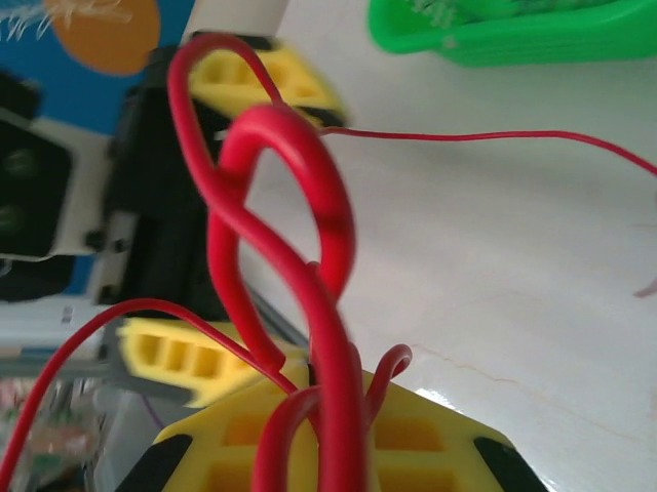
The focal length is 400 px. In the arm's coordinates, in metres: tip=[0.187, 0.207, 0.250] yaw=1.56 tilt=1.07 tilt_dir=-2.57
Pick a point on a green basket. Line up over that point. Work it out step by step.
Green basket: at (617, 30)
Spot straight below the gripper: (601, 393)
Gap right in the image ~ 0.063 m
Gap up in the image ~ 0.182 m
Image right, in the arm's axes = (cos(yaw), sin(yaw)) = (cos(1.56), sin(1.56)) = (0.011, 1.000)
Image up, in the arm's axes = (-sin(yaw), cos(yaw)) = (-1.000, 0.011)
Move = gap right * image right + gap up * image up = 0.063 * (0.011, 1.000) + 0.182 * (-1.000, 0.011) = (-0.181, 0.065) m
New position = tip + move = (0.187, 0.207) + (-0.181, 0.065) = (0.006, 0.272) m
Distance to move = sqrt((-0.181)**2 + 0.065**2) = 0.192 m
Lined up to begin with (within 0.02 m)? 0.192 >= 0.02, so no
